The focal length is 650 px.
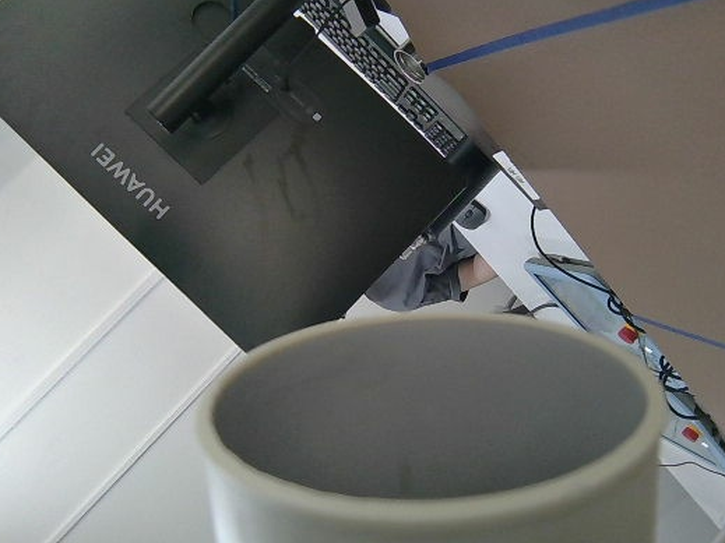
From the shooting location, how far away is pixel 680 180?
0.49 m

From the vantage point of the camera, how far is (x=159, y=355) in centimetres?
251.7

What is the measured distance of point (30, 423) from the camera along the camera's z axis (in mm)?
2419

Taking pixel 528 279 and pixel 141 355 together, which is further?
pixel 141 355

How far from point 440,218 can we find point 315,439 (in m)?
0.74

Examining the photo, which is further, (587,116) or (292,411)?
(587,116)

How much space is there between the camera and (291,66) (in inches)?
29.15

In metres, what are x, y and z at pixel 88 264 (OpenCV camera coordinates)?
(-1.004, -0.026, 2.403)

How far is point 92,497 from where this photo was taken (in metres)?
2.52

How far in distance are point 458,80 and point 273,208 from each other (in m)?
0.24

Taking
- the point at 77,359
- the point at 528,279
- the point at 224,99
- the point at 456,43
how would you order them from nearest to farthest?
the point at 456,43, the point at 224,99, the point at 528,279, the point at 77,359

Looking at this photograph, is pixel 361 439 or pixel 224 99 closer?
pixel 361 439

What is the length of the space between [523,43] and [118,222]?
1.502 ft

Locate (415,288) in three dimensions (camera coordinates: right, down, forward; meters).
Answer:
(0.145, 0.046, 1.755)

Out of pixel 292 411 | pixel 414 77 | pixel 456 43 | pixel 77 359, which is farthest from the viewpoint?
pixel 77 359

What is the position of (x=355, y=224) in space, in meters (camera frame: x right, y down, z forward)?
(-0.008, -0.053, 0.722)

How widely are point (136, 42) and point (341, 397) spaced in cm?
69.7

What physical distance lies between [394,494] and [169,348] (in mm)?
2498

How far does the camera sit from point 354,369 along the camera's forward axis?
15.4 cm

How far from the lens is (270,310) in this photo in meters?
0.70

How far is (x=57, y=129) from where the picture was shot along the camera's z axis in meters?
0.72

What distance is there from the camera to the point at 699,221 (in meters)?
0.51

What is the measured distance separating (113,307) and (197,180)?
6.248ft
